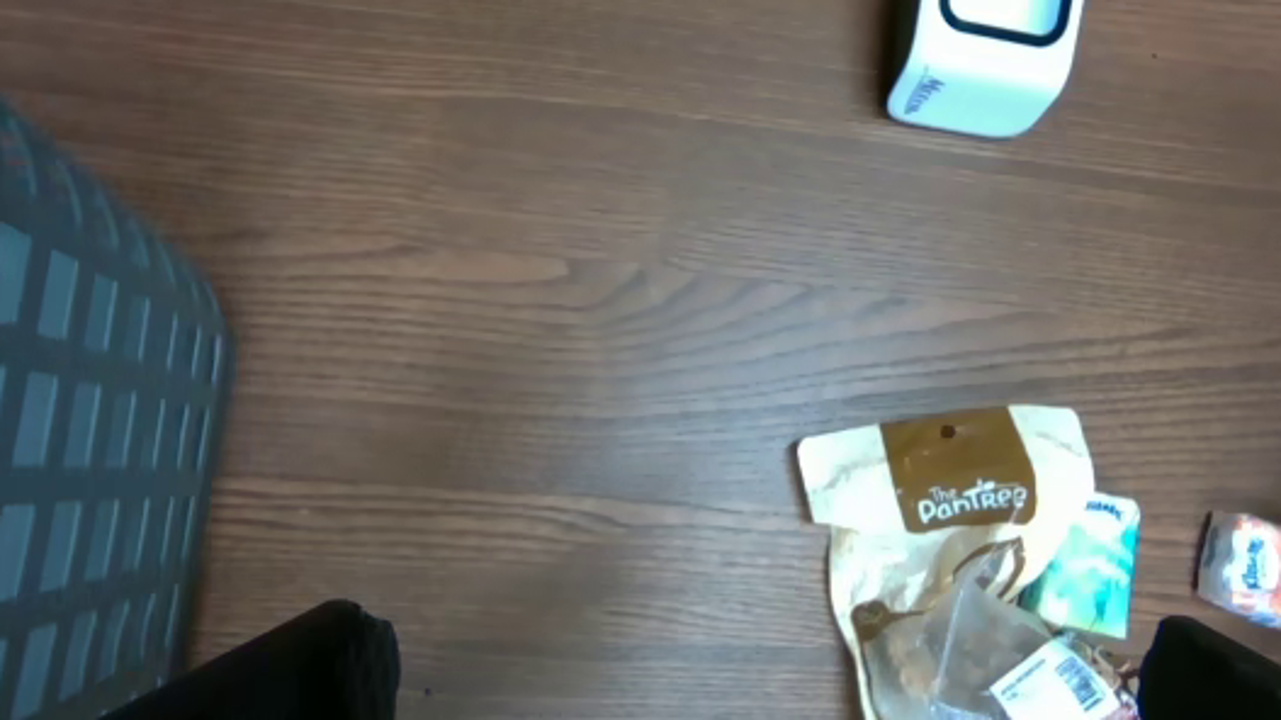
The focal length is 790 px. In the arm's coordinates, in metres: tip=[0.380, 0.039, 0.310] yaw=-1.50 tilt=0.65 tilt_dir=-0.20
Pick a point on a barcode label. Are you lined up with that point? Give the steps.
Barcode label: at (1056, 696)
Spot straight below the gripper: (633, 539)
Offset right in the picture ≈ 0.195 m
Offset up in the picture ≈ -0.071 m
Picture right, in the arm's axes = (cos(yaw), sin(yaw)) = (cos(-1.50), sin(-1.50)) = (0.071, -0.997)
Picture up, in the arm's axes = (-sin(yaw), cos(yaw)) = (0.997, 0.071)
Move = offset right * picture right + offset up * picture up = 0.195 * (0.071, -0.997) + (-0.071) * (0.997, 0.071) = (-0.057, -0.199) m
New position = tip + move = (0.380, 0.039) + (-0.057, -0.199) = (0.323, -0.160) m
Length of the move = sqrt((-0.057)^2 + (-0.199)^2) = 0.207 m
Lined up (within 0.02 m)? 0.207 >= 0.02, so no
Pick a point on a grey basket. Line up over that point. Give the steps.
Grey basket: at (105, 336)
Spot straight below the gripper: (633, 539)
Offset right in the picture ≈ -0.178 m
Offset up in the picture ≈ 0.070 m
Picture right, in the arm's axes = (cos(yaw), sin(yaw)) = (cos(-1.50), sin(-1.50)) = (0.071, -0.997)
Picture up, in the arm's axes = (-sin(yaw), cos(yaw)) = (0.997, 0.071)
Move = offset right * picture right + offset up * picture up = -0.178 * (0.071, -0.997) + 0.070 * (0.997, 0.071) = (0.057, 0.182) m
New position = tip + move = (0.380, 0.039) + (0.057, 0.182) = (0.437, 0.221) m
Length of the move = sqrt(0.057^2 + 0.182^2) = 0.191 m
Already lined up (within 0.02 m)? 0.191 >= 0.02, so no
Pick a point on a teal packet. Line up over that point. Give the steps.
Teal packet: at (1078, 597)
Spot straight below the gripper: (633, 539)
Offset right in the picture ≈ 0.230 m
Offset up in the picture ≈ -0.029 m
Picture right, in the arm's axes = (cos(yaw), sin(yaw)) = (cos(-1.50), sin(-1.50)) = (0.071, -0.997)
Picture up, in the arm's axes = (-sin(yaw), cos(yaw)) = (0.997, 0.071)
Move = offset right * picture right + offset up * picture up = 0.230 * (0.071, -0.997) + (-0.029) * (0.997, 0.071) = (-0.013, -0.231) m
New position = tip + move = (0.380, 0.039) + (-0.013, -0.231) = (0.367, -0.192) m
Length of the move = sqrt((-0.013)^2 + (-0.231)^2) = 0.231 m
Already lined up (within 0.02 m)? 0.231 >= 0.02, so no
